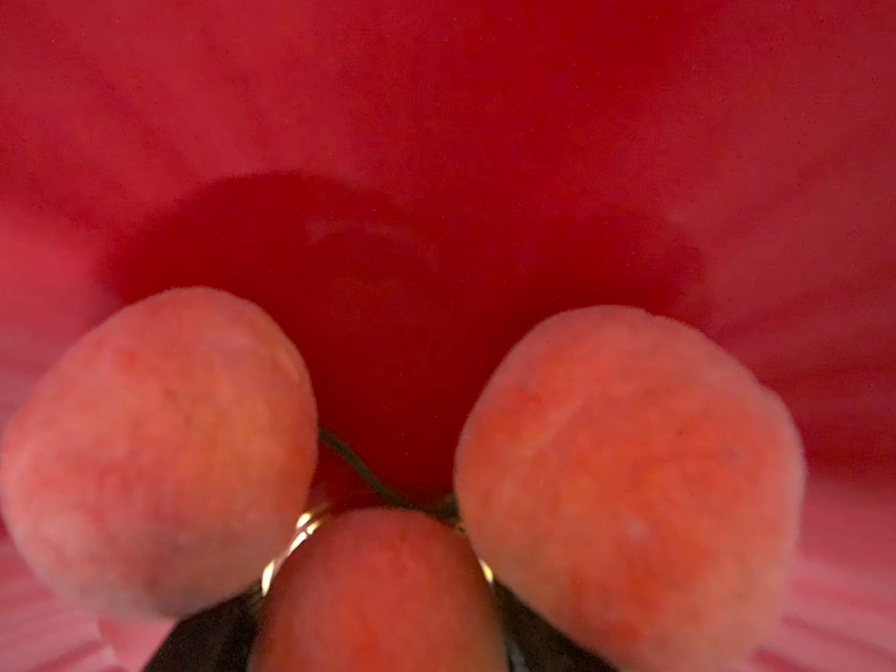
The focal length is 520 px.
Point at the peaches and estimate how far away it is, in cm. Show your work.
Pixel: (161, 453)
Edge pixels: (63, 355), (266, 563)
Size in pixels = √((266 - 63)² + (563 - 355)²) = 291 px
Real size ≈ 3.7 cm
Depth = focal length × real size / size in pixels = 520 × 3.7 / 291 = 6.6 cm
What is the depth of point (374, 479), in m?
0.097
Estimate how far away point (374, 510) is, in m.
0.086
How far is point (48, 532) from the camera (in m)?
0.060
